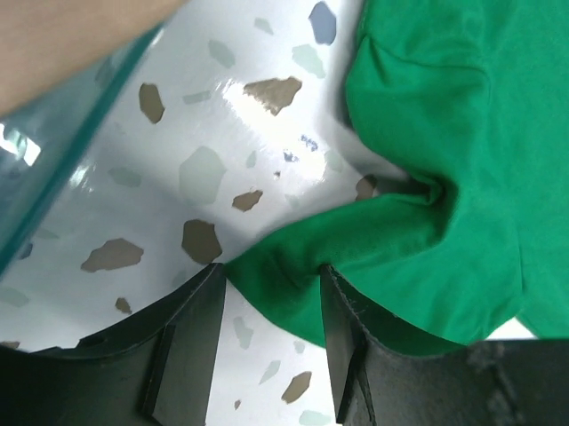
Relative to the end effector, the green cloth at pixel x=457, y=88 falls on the right.
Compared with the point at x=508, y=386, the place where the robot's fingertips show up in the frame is higher.
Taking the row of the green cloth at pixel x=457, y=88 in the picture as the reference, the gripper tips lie below it.
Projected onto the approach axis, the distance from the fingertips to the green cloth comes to 2.6 inches.
